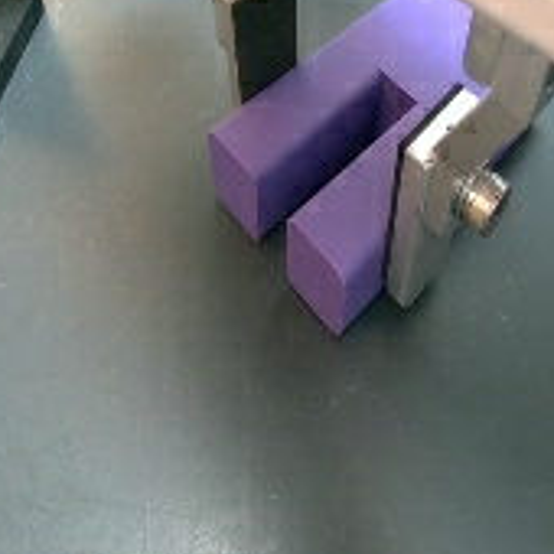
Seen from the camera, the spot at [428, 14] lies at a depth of 17.3 cm.
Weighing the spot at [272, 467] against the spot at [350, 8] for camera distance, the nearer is the spot at [272, 467].
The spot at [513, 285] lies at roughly 14.2 cm from the camera.
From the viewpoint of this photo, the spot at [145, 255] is 14.6 cm away.
